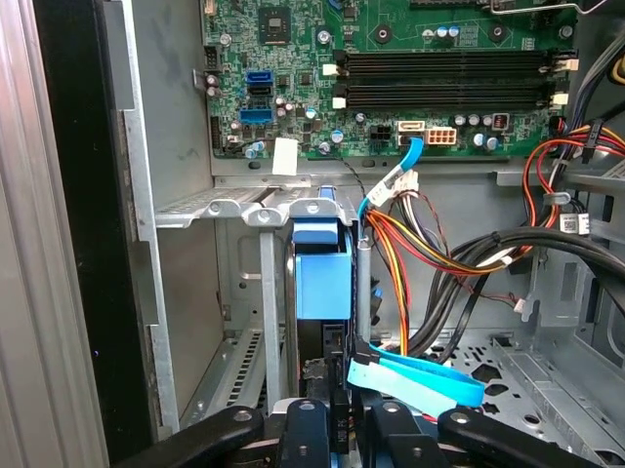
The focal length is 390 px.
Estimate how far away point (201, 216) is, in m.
0.14
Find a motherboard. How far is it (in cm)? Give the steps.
Pixel: (350, 78)
Endpoints: (206, 80), (567, 80)
Size in the image = 567 - 206 = 361 px
True size ≈ 23.5 cm
Depth = focal length · true size / size in the image = 390 · 23.5 / 361 = 25.4 cm
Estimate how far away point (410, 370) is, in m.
0.16
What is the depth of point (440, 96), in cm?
25.8
